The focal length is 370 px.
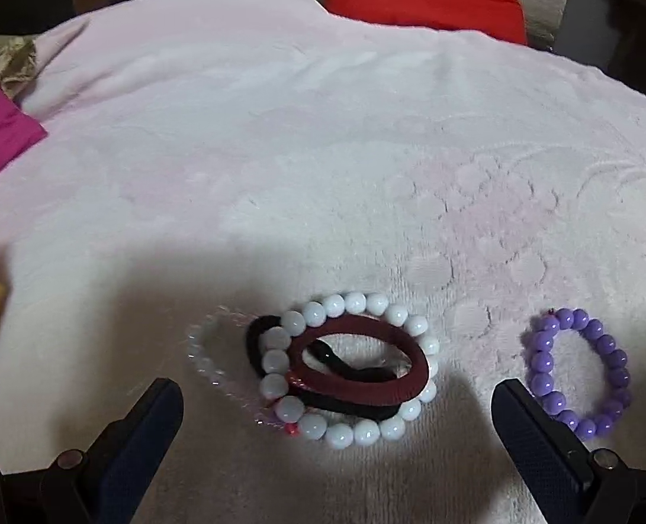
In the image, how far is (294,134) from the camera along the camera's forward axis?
0.713ft

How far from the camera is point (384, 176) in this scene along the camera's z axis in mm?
188

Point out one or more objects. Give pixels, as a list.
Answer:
- clear bead bracelet (205, 345)
- black hair tie (252, 337)
- white bead bracelet (365, 432)
- dark red hair tie (365, 330)

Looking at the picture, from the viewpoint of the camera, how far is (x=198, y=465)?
0.336 ft

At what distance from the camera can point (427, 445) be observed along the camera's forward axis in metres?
0.106

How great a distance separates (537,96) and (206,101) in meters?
0.304

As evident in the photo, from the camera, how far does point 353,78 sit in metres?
0.282

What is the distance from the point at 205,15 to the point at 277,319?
0.428m

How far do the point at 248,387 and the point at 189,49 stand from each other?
0.394m

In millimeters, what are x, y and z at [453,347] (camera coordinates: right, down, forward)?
(49, 32, 128)

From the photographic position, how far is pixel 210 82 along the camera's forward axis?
0.309 metres

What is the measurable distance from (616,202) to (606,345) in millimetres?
117

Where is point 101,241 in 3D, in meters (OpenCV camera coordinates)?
(-0.117, -0.012, 0.166)

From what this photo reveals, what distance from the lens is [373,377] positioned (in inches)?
4.87

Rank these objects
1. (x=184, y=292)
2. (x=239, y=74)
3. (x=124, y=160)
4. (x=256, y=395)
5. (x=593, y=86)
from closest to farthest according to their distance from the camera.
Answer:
(x=256, y=395) → (x=184, y=292) → (x=124, y=160) → (x=239, y=74) → (x=593, y=86)

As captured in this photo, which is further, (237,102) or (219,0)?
(219,0)

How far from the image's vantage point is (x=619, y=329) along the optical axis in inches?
4.82
